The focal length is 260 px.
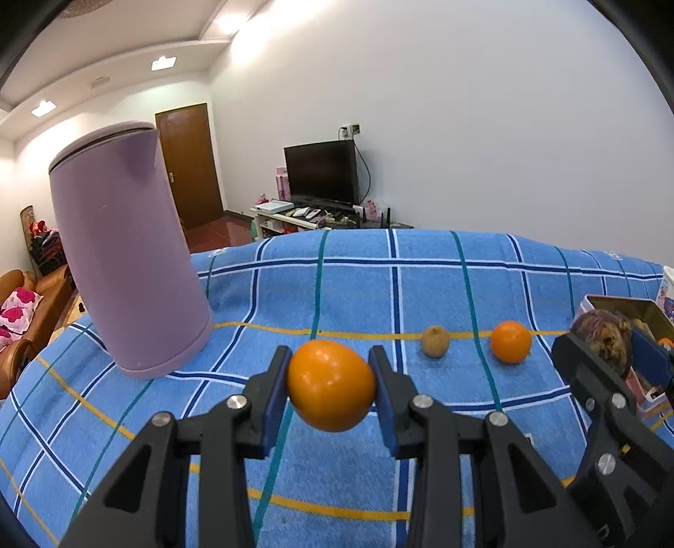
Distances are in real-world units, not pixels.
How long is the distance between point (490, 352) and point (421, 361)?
7.0 centimetres

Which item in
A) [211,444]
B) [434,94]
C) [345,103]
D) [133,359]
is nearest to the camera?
[211,444]

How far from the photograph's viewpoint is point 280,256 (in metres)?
0.293

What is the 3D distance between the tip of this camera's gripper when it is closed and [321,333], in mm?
114

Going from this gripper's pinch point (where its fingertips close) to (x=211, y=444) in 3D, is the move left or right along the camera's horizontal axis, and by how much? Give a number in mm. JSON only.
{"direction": "left", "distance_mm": 32}

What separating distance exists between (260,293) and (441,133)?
1.344m

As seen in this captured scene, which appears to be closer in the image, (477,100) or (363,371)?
(363,371)

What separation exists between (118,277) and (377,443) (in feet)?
0.766

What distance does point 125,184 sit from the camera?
0.464 ft

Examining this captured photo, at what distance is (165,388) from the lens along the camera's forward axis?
0.189 m

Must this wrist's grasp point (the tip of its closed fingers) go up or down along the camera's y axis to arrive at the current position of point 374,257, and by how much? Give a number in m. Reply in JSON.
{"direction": "up", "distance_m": 0.068}

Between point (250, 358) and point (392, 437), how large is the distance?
0.170m

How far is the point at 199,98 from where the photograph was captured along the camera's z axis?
2.904 m

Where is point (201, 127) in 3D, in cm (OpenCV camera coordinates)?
(-204.6, -256.5, 315.0)

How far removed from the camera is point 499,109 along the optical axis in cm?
79.7

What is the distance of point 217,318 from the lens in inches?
11.24

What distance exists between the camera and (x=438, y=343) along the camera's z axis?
0.200 metres

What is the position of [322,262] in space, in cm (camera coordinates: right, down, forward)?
(-0.8, -2.8, 27.8)

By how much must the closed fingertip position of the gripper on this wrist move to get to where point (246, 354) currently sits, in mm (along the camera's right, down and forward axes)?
(-75, 24, 90)

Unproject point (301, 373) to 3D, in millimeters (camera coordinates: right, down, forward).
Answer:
(-11, 32, 94)

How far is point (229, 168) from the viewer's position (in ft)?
10.871

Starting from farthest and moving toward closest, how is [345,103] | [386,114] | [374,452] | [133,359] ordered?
[345,103], [386,114], [133,359], [374,452]

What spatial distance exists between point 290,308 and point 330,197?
64.41 inches

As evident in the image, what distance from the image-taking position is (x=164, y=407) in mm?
168

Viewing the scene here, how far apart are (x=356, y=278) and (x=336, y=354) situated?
17.2 centimetres

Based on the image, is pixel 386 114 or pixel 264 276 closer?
pixel 264 276

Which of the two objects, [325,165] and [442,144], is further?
[325,165]
